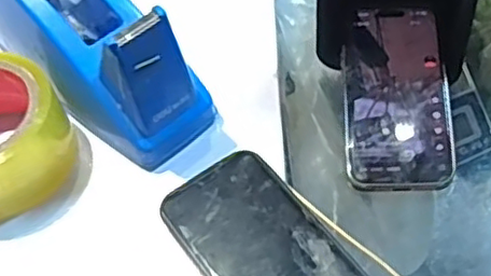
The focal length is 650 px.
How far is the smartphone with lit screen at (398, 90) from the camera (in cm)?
46.0
